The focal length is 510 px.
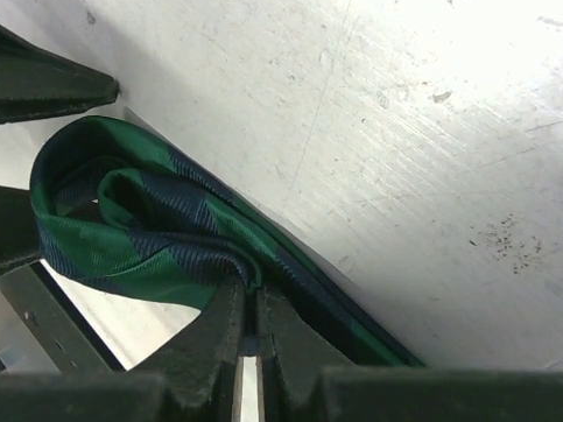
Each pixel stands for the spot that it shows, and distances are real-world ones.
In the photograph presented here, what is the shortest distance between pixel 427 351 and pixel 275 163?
5.9 centimetres

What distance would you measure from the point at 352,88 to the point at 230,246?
0.058 metres

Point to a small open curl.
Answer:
[121, 222]

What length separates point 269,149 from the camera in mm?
128

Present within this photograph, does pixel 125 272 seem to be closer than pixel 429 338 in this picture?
No

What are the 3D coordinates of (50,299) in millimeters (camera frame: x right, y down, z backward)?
(-170, 65, -363)

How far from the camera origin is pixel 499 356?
0.106 meters

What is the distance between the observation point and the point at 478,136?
90 millimetres

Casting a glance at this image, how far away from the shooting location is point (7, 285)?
17.60 inches

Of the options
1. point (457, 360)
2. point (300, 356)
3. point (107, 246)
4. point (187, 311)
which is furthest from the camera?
point (187, 311)

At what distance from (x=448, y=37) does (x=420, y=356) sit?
7.4 cm

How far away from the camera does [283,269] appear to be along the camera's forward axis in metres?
0.134

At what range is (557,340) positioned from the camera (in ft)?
0.314

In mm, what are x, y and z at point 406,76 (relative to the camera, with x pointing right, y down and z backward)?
(23, -25, -94)

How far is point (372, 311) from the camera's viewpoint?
12.8 centimetres

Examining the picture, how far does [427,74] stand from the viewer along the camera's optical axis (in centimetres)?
9.1

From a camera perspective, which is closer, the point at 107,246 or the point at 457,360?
the point at 457,360
